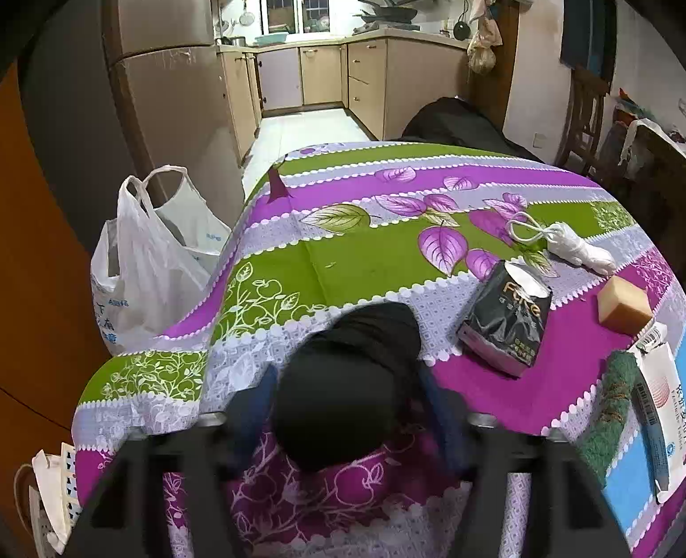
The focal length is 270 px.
true distance the black crumpled wad at <348, 375> to the tied white bag at <575, 246>: 21.6cm
sensor-to-fridge at <179, 116> distance: 51.6cm
farther target (the white plastic bag at <143, 268>, the black packet at <508, 321>): The white plastic bag
range to the table at <339, 268>: 18.0cm
the black crumpled wad at <348, 375> depth value: 9.8cm
farther of the tied white bag at <575, 246> and the dark chair at <455, 125>: The dark chair
pixel <186, 189> camera range: 43.8cm
